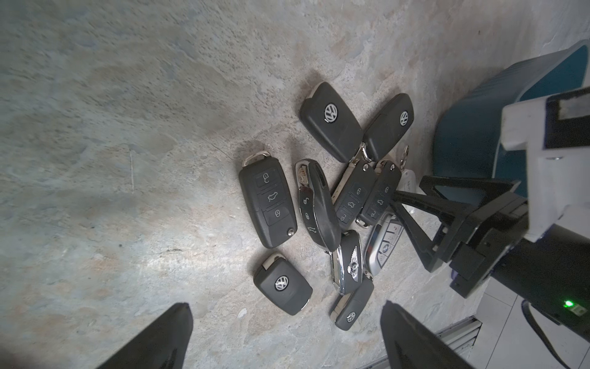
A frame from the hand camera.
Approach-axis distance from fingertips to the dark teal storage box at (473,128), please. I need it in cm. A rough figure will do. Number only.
16
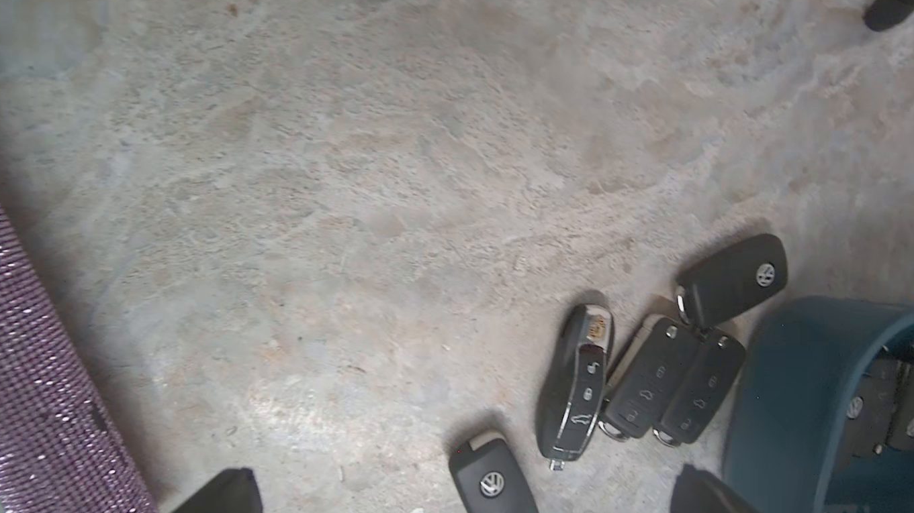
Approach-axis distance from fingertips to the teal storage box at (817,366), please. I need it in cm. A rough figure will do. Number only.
11
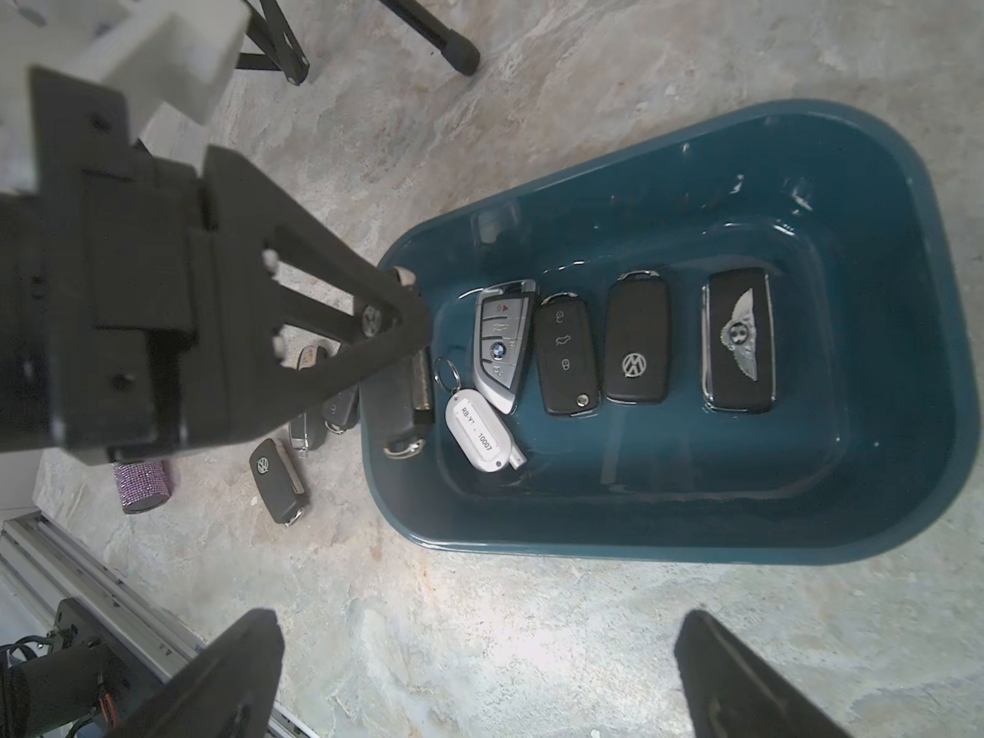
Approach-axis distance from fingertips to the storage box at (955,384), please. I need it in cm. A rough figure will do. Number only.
6
